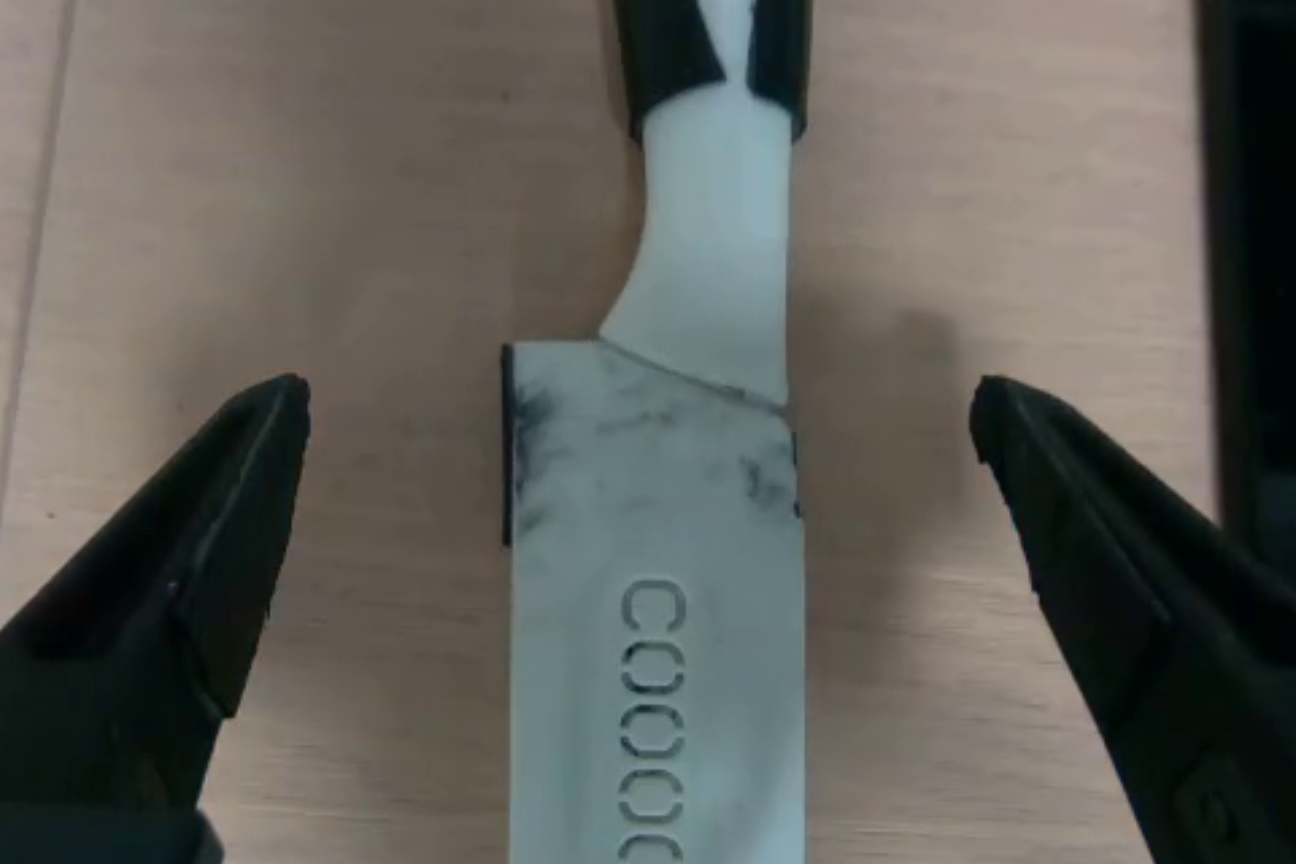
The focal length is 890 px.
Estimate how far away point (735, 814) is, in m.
0.132
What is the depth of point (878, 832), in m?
0.147
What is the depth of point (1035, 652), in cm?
15.4
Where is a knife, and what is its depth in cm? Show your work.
Location: (654, 511)
Edge pixels: (505, 409), (781, 412)
Apparent span = sqrt((781 - 505)^2 + (412 - 409)^2) = 276 px
Physical span ≈ 4.3 cm
Depth = focal length * physical span / apparent span = 890 * 4.3 / 276 = 13.9 cm
